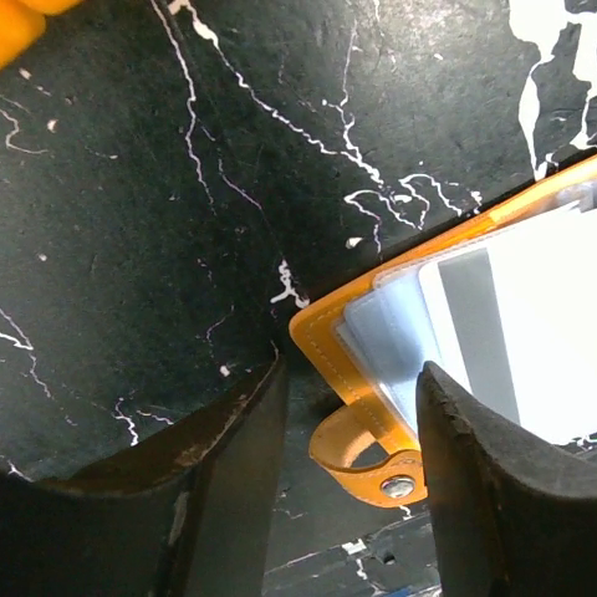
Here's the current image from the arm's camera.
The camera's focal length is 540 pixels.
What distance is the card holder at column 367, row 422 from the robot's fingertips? Roughly 2.4 centimeters
